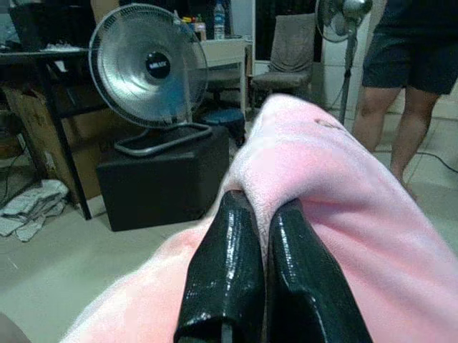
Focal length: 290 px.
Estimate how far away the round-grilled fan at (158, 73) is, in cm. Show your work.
Physical size ≈ 42.8 cm
Endpoints: (100, 92), (205, 58)
Size in pixels = √((205 − 100)² + (92 − 58)²) = 110 px
Distance = focal length × physical size ÷ size in pixels = 290 × 42.8 ÷ 110 = 112.8 cm
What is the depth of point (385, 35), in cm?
108.1
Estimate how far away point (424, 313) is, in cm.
10.0
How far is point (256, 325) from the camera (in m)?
0.061
